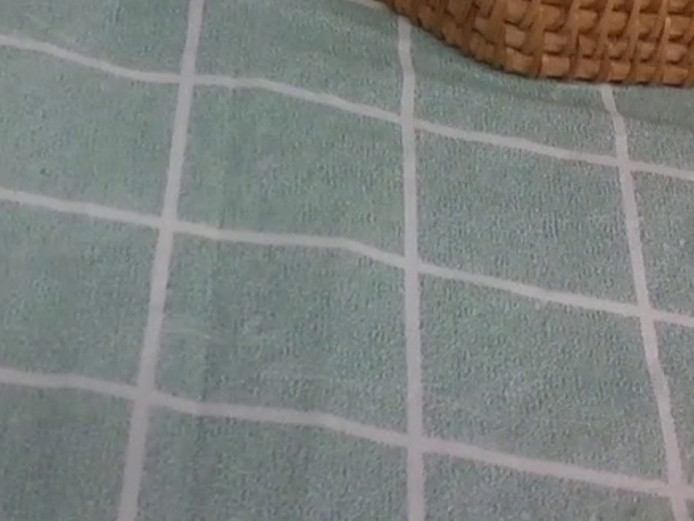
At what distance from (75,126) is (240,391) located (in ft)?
0.218

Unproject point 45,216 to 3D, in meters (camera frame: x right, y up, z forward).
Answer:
(-0.055, 0.008, 0.259)

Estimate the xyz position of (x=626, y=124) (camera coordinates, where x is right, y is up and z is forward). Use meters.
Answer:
(0.061, 0.030, 0.319)

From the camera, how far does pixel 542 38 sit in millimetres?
312

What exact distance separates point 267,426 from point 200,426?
0.011 metres

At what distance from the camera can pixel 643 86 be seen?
33.2 centimetres

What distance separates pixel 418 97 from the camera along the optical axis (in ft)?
1.006

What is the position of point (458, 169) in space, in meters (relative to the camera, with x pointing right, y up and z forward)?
(0.023, 0.019, 0.297)

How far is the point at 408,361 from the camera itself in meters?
0.260

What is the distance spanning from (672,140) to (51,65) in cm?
13.6

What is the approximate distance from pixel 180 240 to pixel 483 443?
0.066 metres

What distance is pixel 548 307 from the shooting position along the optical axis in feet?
0.914

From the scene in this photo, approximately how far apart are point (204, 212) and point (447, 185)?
53 mm

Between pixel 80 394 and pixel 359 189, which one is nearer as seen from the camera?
pixel 80 394

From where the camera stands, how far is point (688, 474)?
0.856ft

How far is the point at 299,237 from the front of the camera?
272 millimetres

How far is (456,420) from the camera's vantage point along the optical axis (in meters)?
0.255

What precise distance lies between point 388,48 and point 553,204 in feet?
0.171

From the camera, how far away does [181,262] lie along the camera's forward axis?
261 mm
